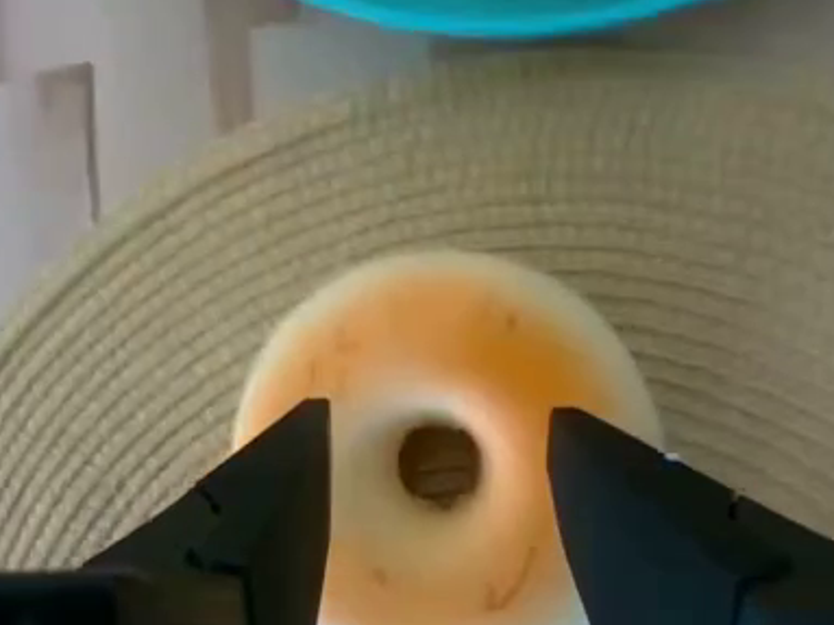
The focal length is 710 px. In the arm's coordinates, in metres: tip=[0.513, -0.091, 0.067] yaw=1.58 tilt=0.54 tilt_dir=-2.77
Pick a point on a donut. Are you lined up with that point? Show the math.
Donut: at (445, 345)
Spot straight below the gripper: (462, 433)
Error right in the picture ≈ -0.003 m
Error up in the picture ≈ 0.016 m
Picture right, in the arm's axes = (cos(yaw), sin(yaw)) = (cos(1.58), sin(1.58)) = (-0.009, 1.000)
Picture up, in the arm's axes = (-sin(yaw), cos(yaw)) = (-1.000, -0.009)
Move = error right × picture right + error up × picture up = -0.003 × (-0.009, 1.000) + 0.016 × (-1.000, -0.009) = (-0.016, -0.003) m
New position = tip + move = (0.513, -0.091) + (-0.016, -0.003) = (0.497, -0.094) m
Distance to move = √((-0.016)² + (-0.003)²) = 0.016 m
Lined up (within 0.02 m)? 0.016 < 0.02, so yes
